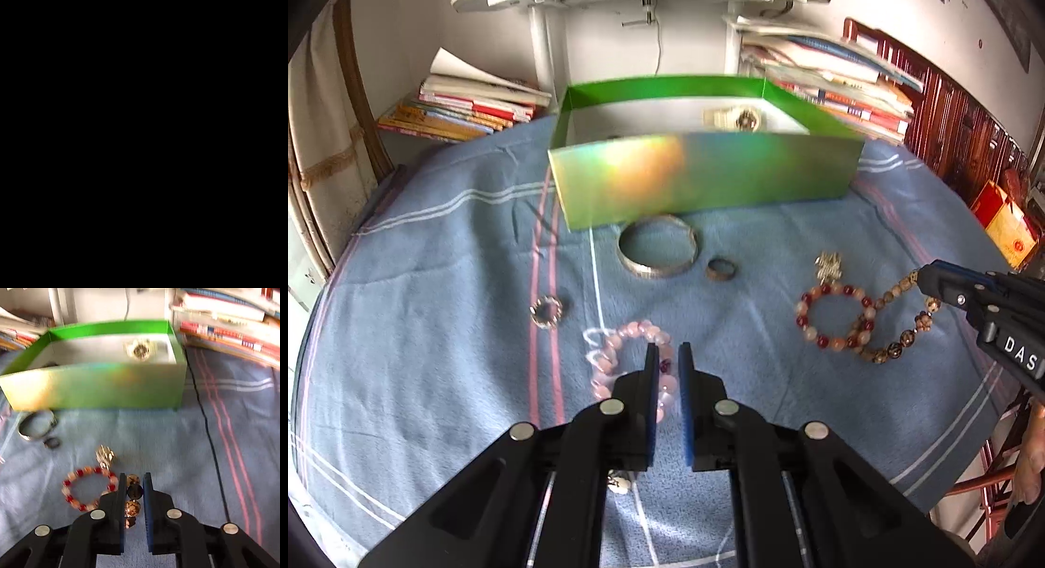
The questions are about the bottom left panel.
By what amount is the spot at pixel (144, 316) deeper than the spot at pixel (221, 402)? [cm] -> 26.7 cm
By what amount is the spot at pixel (182, 408) deeper than the spot at pixel (164, 547)? [cm] -> 19.3 cm
By what amount is the spot at pixel (265, 407) deeper than the spot at pixel (137, 372)? [cm] -> 4.6 cm
By what amount is the green box at (94, 387) deeper than the spot at pixel (73, 508)? [cm] -> 6.5 cm
